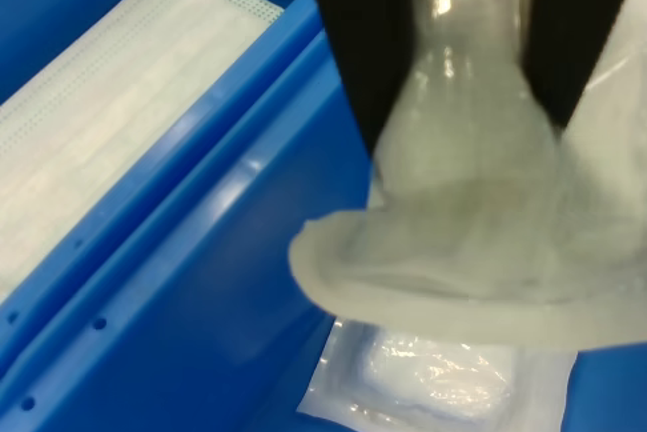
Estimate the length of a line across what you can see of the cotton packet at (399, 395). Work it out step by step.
Real span: about 8.1 cm
Opposite edges: (312, 378), (559, 427)
Apparent span = sqrt((559 - 312)^2 + (427 - 378)^2) = 252 px
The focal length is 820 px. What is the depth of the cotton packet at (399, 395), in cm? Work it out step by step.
Distance = focal length * real span / apparent span = 820 * 8.1 / 252 = 26.4 cm
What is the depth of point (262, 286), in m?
0.220
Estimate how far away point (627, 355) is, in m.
0.283
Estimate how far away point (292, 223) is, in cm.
21.5
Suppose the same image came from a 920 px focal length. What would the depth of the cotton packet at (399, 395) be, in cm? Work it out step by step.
Distance = focal length * real span / apparent span = 920 * 8.1 / 252 = 29.6 cm
